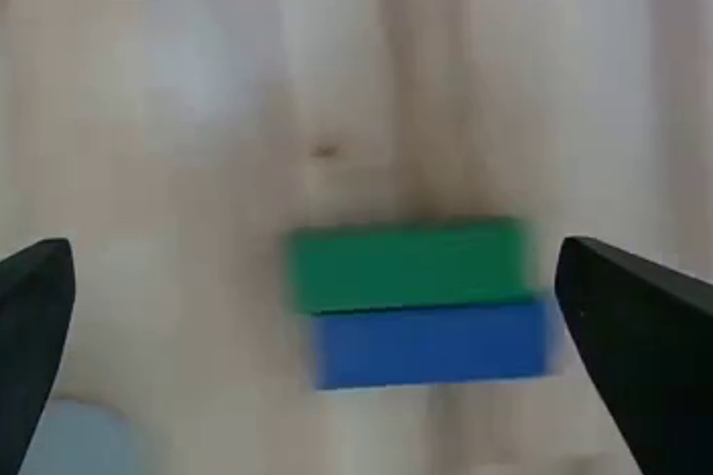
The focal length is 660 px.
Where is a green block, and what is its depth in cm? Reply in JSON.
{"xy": [415, 264], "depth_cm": 19.8}
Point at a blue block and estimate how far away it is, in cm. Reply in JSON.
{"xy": [460, 344], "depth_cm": 19.8}
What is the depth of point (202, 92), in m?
0.212
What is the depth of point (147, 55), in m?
0.211
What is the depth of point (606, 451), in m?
0.214
